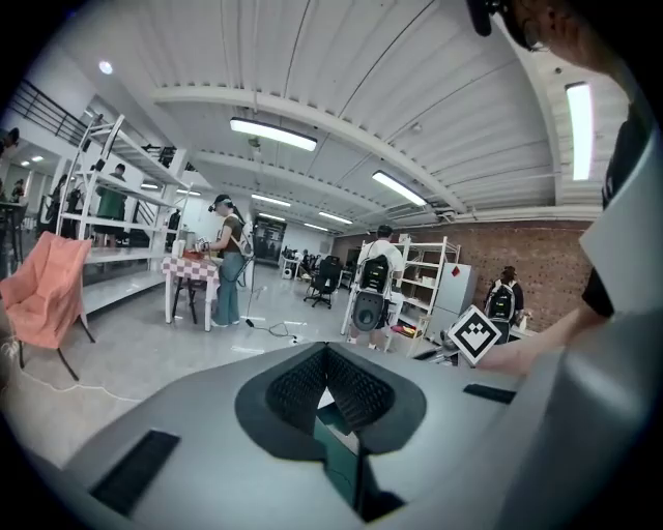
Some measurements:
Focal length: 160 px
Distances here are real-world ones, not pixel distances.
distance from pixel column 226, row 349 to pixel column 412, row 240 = 4.19 meters
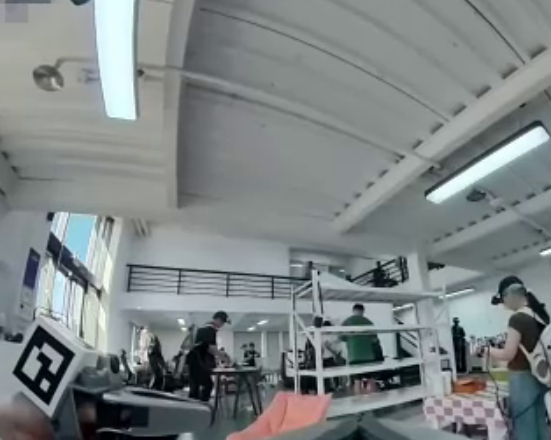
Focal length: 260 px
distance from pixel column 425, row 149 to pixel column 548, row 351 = 1.82 meters
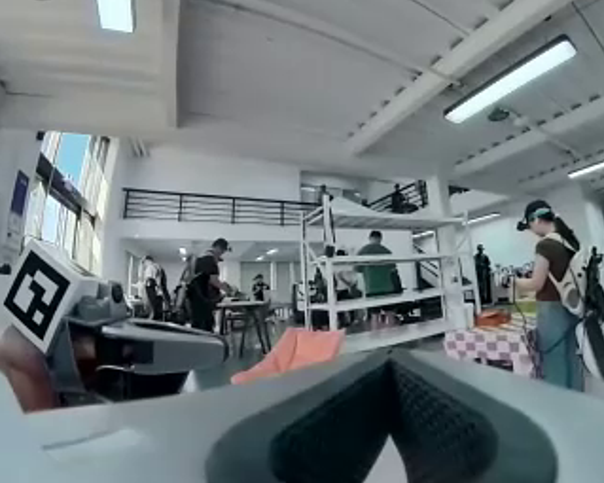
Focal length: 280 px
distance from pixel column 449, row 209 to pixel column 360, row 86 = 2.32 meters
